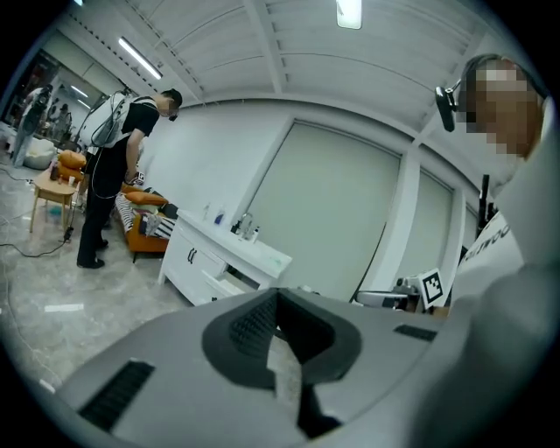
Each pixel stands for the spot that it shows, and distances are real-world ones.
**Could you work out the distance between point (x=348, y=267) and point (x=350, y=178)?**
The distance of point (x=348, y=267) from point (x=350, y=178) is about 0.985 m.

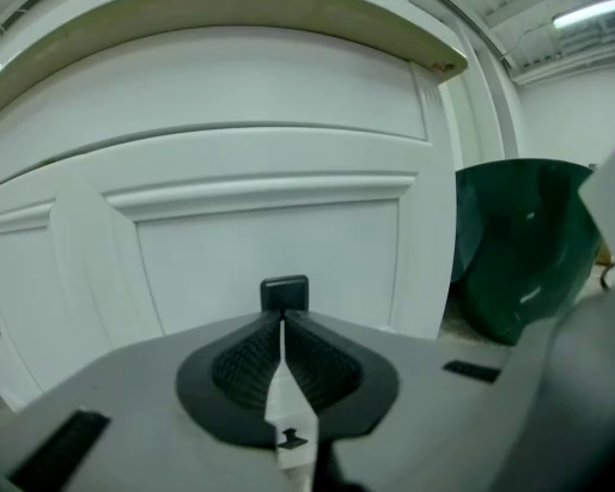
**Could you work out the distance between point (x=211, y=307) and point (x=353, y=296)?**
The distance of point (x=211, y=307) from point (x=353, y=296) is about 0.112 m.

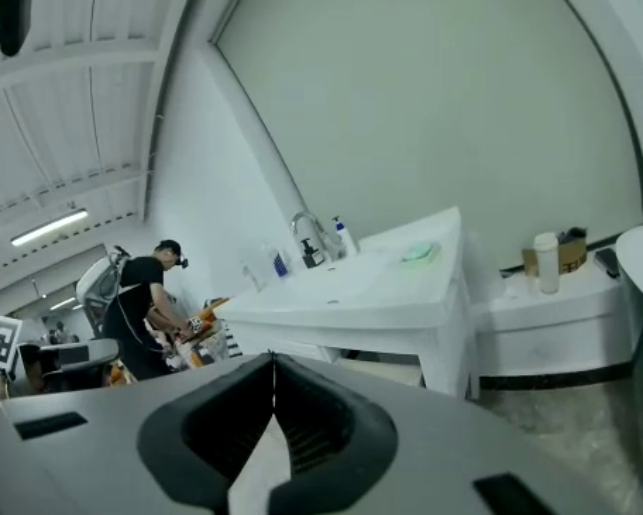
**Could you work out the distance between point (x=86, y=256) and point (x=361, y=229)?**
The distance of point (x=86, y=256) from point (x=361, y=229) is about 4.814 m.

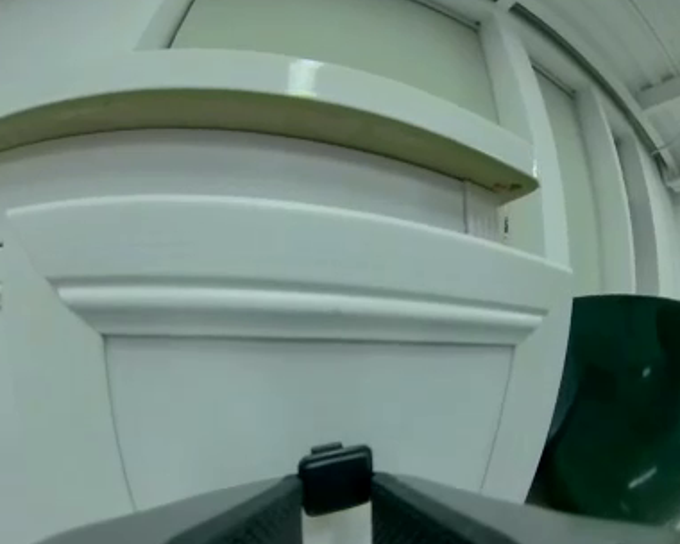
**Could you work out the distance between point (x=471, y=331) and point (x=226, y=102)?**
The distance of point (x=471, y=331) from point (x=226, y=102) is about 0.220 m.

